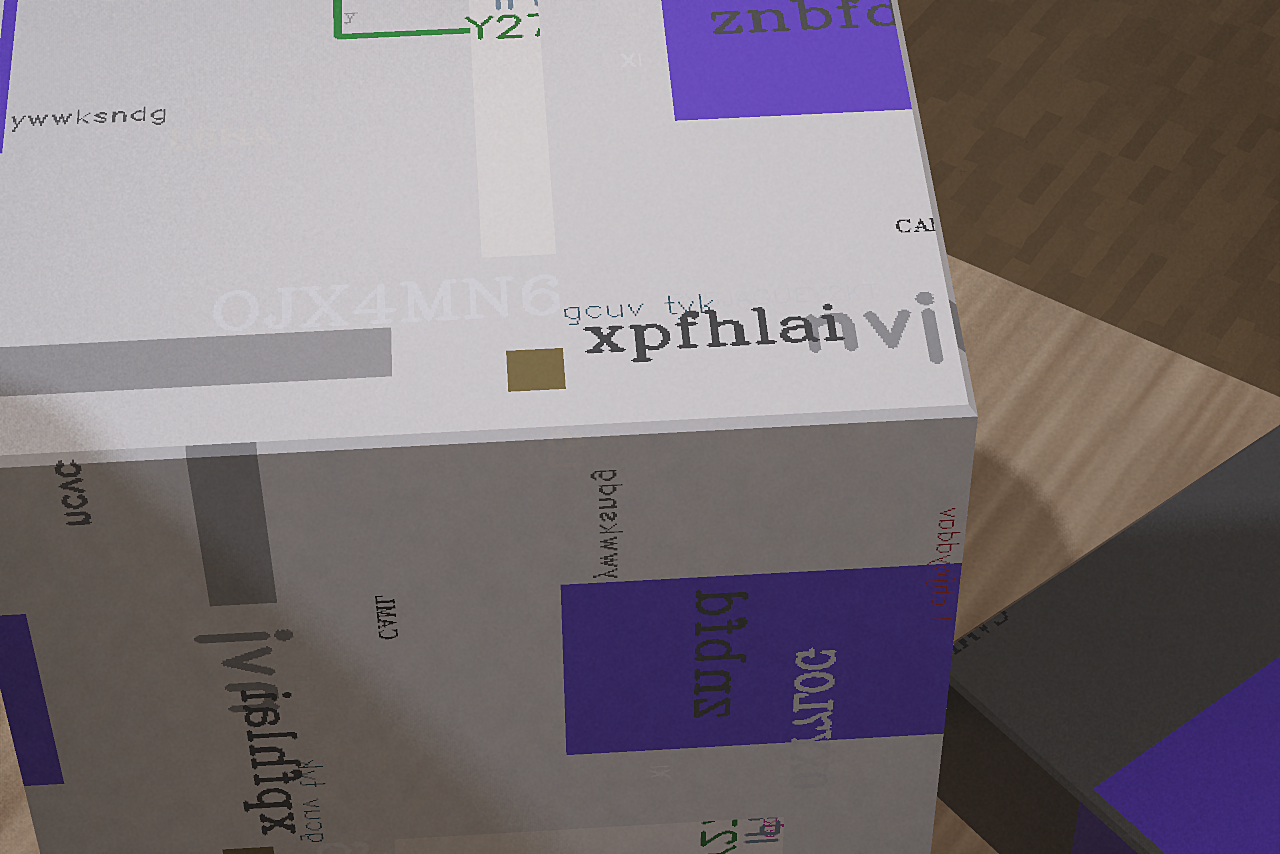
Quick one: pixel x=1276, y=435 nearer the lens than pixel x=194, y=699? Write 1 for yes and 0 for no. 0
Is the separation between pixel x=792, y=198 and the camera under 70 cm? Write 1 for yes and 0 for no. 1
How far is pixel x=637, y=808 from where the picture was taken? 33.1 cm.
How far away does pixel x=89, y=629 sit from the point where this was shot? 30.4 cm.
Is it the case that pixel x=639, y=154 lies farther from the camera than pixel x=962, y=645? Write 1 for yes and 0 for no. 0
